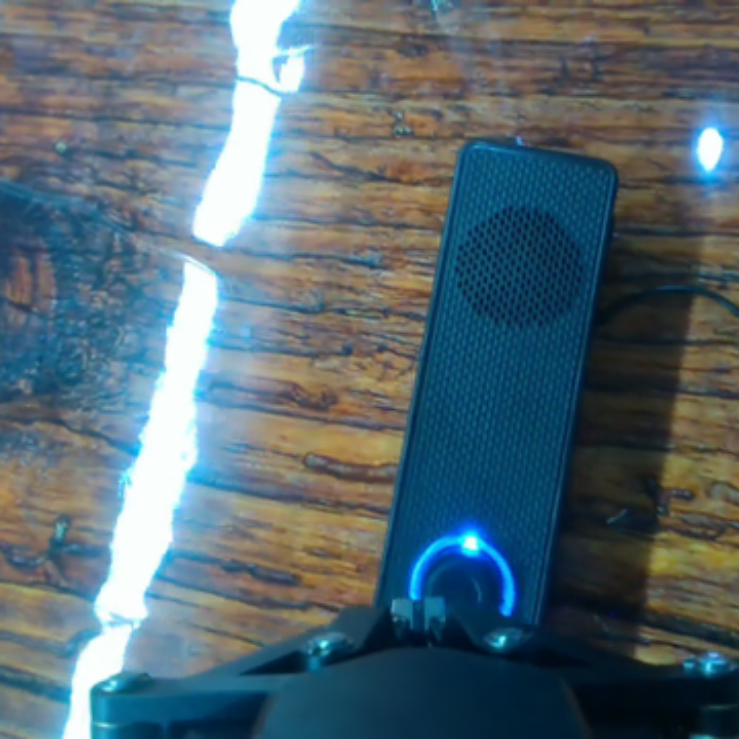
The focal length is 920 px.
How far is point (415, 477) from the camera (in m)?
0.323
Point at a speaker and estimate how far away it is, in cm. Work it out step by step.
Location: (526, 228)
Endpoints: (418, 369), (578, 397)
Apparent size = √((578 - 418)² + (397 - 369)²) = 162 px
Actual size ≈ 5.7 cm
Distance from the camera = focal length · actual size / apparent size = 920 · 5.7 / 162 = 32.4 cm
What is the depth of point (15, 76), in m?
0.446
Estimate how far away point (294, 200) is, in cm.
41.1
